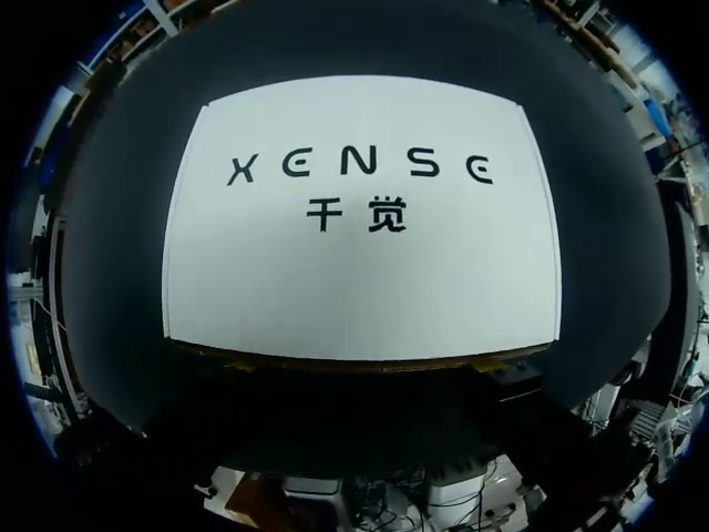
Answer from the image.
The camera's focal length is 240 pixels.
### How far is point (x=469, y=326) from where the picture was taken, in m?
about 0.081 metres

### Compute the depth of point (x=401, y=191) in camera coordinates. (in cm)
about 8.7 centimetres

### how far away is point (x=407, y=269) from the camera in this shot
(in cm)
about 8.4 centimetres

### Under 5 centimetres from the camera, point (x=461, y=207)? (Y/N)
N

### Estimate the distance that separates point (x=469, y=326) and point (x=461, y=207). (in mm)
about 47 millimetres

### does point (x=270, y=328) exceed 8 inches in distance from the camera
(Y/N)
N

